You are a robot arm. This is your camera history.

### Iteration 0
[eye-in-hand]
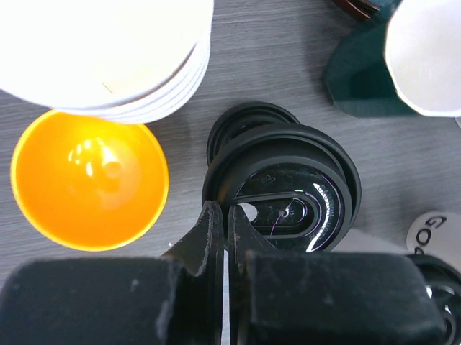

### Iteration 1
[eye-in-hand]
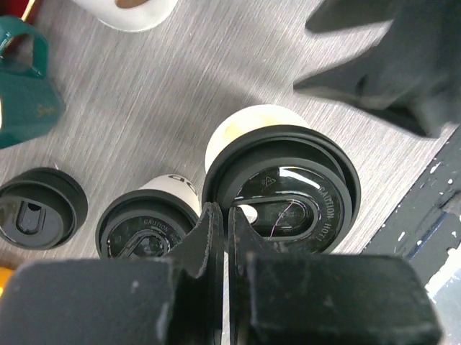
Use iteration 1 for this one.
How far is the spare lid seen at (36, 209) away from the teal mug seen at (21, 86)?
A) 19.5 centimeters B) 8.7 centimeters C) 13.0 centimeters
C

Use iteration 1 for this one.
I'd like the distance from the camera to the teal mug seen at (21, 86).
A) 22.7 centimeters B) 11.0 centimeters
A

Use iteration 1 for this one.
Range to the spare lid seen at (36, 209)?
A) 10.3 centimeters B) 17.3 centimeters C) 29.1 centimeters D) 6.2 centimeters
C

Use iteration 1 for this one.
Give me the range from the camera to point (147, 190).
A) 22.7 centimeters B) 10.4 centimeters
A

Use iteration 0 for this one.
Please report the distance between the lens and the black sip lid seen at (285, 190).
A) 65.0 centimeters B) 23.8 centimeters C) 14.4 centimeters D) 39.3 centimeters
C

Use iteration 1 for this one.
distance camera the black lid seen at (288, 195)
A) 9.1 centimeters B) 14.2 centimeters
B

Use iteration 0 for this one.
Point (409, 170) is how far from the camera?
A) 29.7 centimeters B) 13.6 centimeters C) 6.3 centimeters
A

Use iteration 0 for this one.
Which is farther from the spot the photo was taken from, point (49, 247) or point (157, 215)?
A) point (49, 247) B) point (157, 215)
A

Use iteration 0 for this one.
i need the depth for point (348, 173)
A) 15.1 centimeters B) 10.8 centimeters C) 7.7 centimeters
A

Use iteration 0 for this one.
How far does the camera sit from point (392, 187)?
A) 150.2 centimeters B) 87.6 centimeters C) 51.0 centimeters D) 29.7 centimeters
D

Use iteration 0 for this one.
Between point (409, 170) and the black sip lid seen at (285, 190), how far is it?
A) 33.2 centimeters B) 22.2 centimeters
B

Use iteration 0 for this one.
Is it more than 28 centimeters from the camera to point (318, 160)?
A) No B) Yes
A

